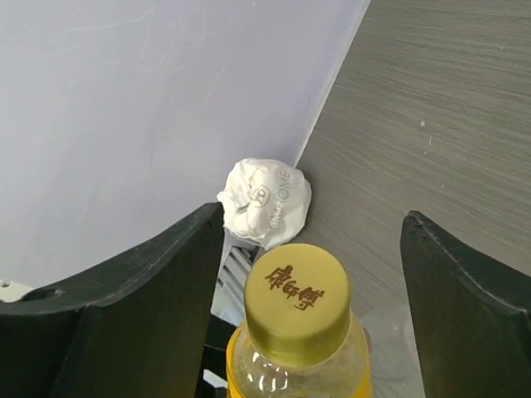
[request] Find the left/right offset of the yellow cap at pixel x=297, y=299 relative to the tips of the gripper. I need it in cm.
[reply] left by 0.3
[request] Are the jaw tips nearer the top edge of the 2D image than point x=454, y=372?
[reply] yes
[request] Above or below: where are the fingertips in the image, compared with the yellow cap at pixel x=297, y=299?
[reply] above
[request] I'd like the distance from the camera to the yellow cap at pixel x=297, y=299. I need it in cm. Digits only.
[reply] 12.2
